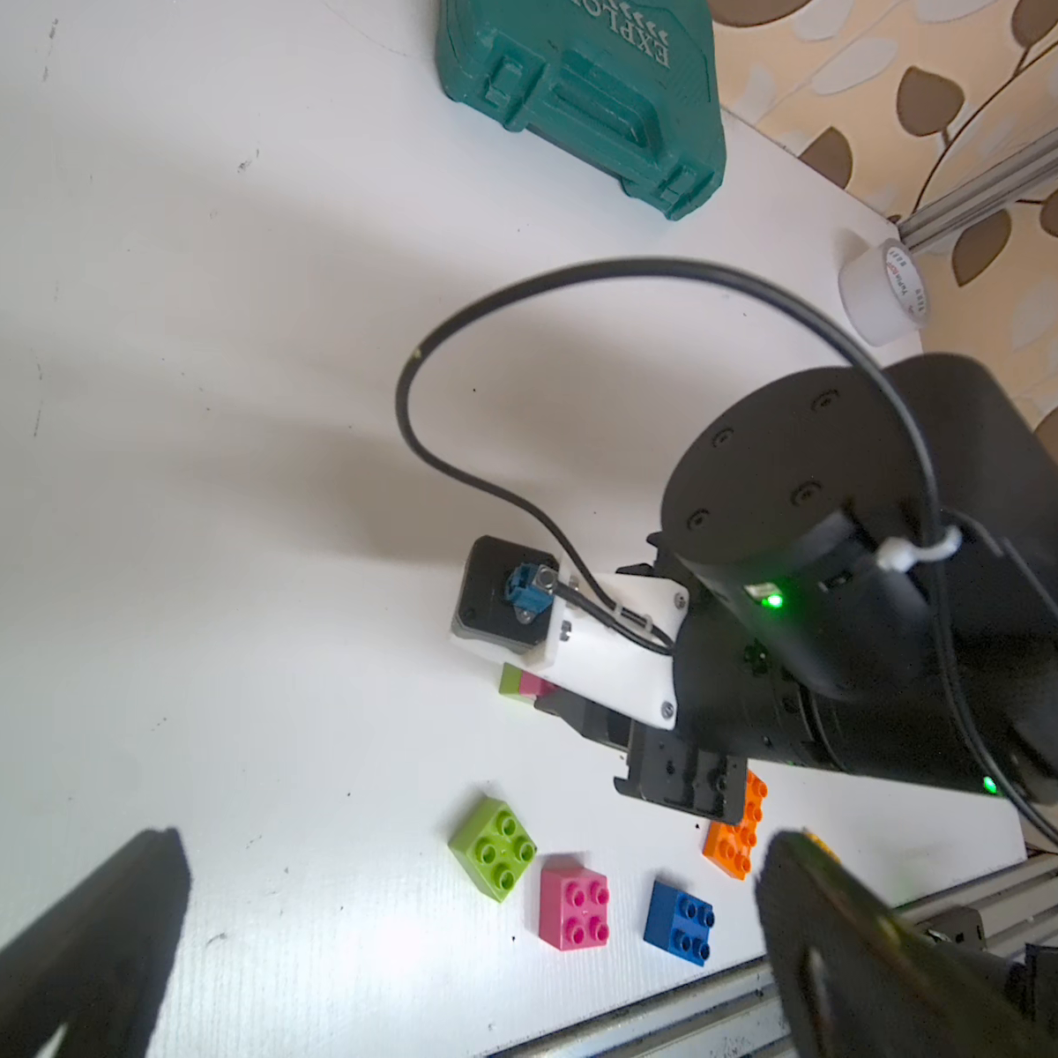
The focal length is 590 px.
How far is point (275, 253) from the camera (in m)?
0.321
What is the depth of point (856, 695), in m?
0.167
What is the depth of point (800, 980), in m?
0.083
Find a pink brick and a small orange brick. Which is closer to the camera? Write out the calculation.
Pink brick: at (572, 887), depth: about 31.1 cm
Small orange brick: at (731, 843), depth: about 38.2 cm
Compare the depths: 31.1 < 38.2
Closer to the camera: pink brick
